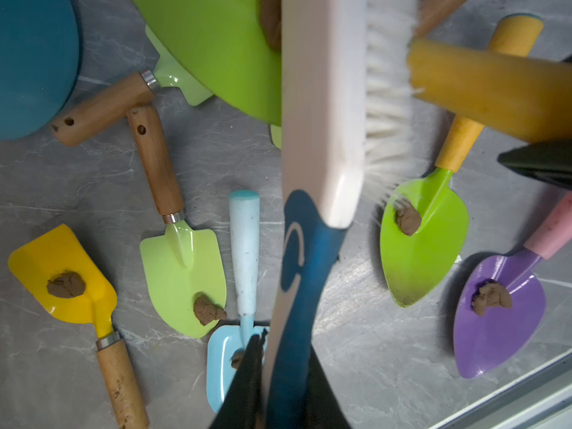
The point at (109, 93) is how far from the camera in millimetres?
184
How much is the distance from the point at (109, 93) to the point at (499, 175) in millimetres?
328
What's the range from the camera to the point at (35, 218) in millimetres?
224
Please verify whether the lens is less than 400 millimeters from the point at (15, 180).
Yep
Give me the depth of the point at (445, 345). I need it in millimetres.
227
